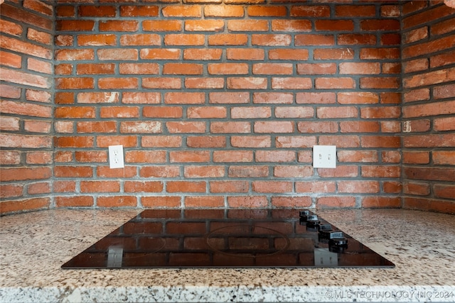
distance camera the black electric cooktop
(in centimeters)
83.9
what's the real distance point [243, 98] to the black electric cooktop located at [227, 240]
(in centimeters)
61.6
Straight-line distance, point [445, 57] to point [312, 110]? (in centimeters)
50.1
